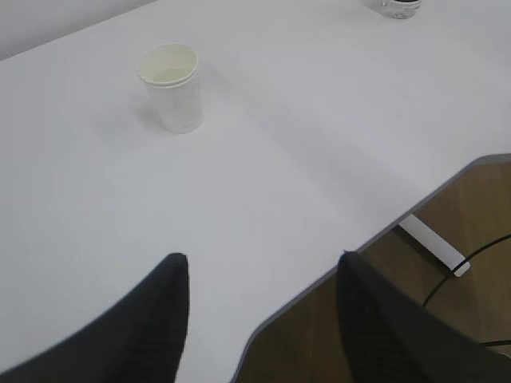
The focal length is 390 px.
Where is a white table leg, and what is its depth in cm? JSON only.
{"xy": [417, 229], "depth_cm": 110.9}
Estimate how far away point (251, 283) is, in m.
0.366
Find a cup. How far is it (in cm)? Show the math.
Position in the image: (169, 67)
Endpoints: (166, 44), (174, 133)
Span in pixels = √((174 − 166)² + (133 − 44)²) = 89 px
Real span ≈ 10.4 cm
Depth = focal length × real span / span in pixels = 390 × 10.4 / 89 = 45.6 cm
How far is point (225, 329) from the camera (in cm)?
34.1
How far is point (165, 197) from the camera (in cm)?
43.5
